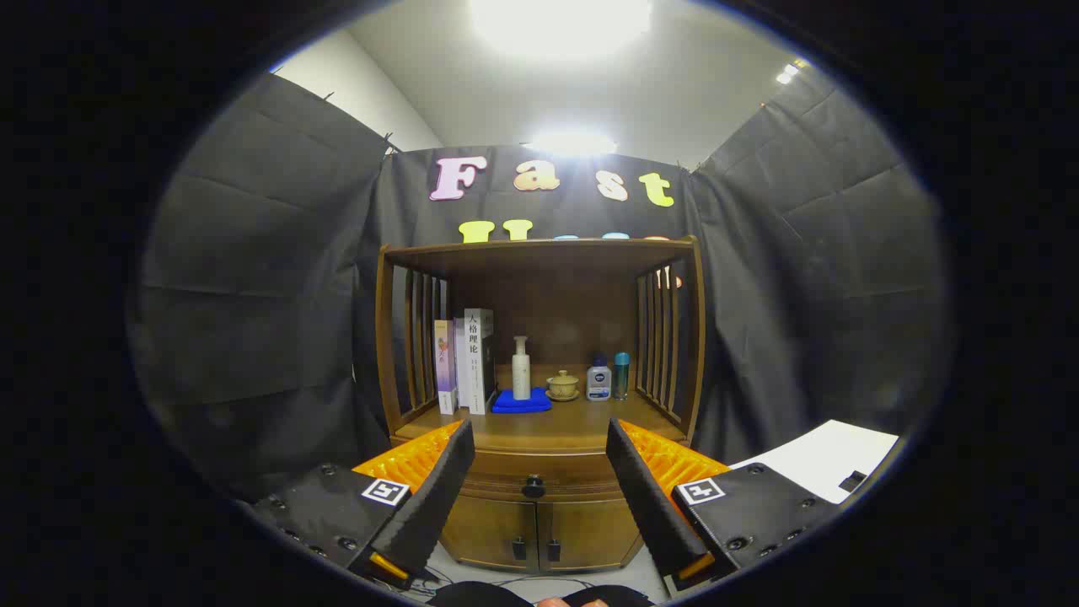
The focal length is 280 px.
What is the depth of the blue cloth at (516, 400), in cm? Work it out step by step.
Actual span: about 12.6 cm
Edge pixels: (495, 402), (548, 398)
Apparent span = sqrt((548 - 495)^2 + (402 - 398)^2) = 53 px
Distance = focal length * actual span / apparent span = 280 * 12.6 / 53 = 66.6 cm
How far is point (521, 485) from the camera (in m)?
0.397
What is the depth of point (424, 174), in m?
1.176
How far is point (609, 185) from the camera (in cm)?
135.6
